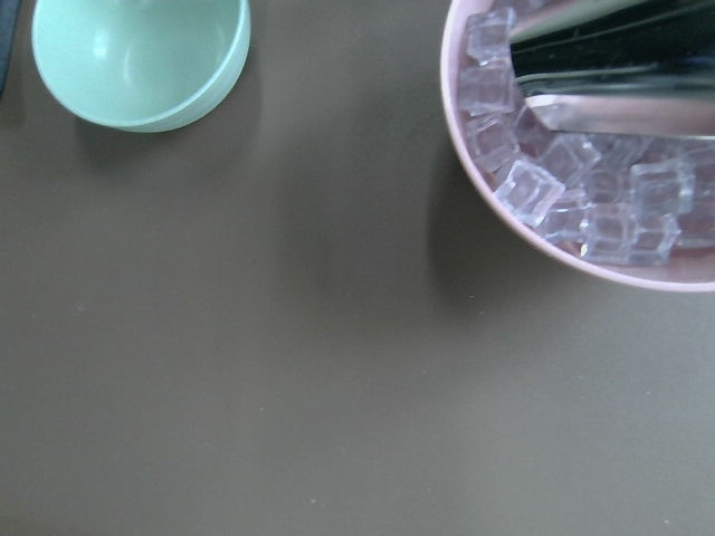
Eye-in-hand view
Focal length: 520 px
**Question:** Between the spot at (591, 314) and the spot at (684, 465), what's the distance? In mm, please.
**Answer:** Looks like 96 mm.

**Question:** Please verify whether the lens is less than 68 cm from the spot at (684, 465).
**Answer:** Yes.

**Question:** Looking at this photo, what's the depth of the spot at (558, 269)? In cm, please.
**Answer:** That's 30.7 cm.

